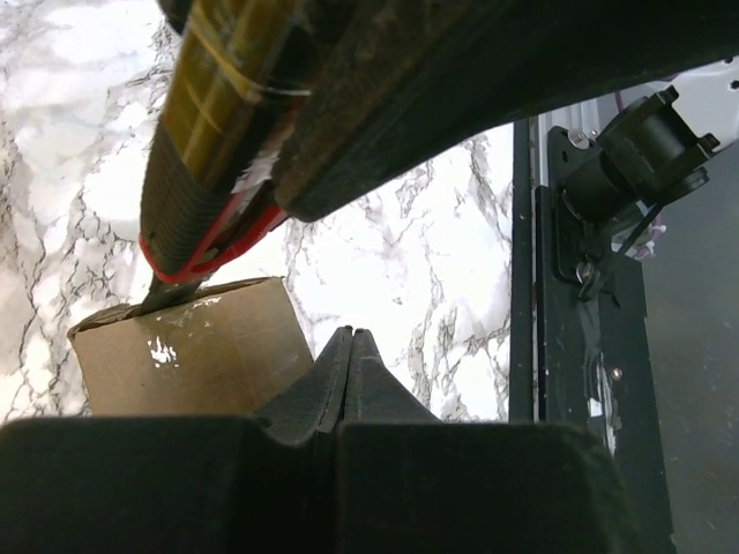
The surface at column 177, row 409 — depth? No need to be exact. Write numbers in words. twelve centimetres
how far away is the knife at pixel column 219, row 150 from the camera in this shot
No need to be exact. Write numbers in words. six centimetres
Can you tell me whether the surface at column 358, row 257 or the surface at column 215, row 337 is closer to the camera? the surface at column 215, row 337
